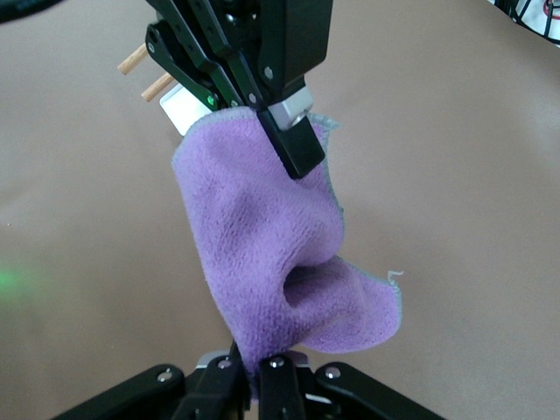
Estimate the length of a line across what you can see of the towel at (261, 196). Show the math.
Real size ≈ 12.0 cm
Edges: (222, 110), (333, 352)
Size in pixels = √((333 − 222)² + (352 − 110)²) = 266 px
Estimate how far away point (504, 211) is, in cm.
41.0
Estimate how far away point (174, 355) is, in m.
0.465
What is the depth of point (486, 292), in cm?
39.1
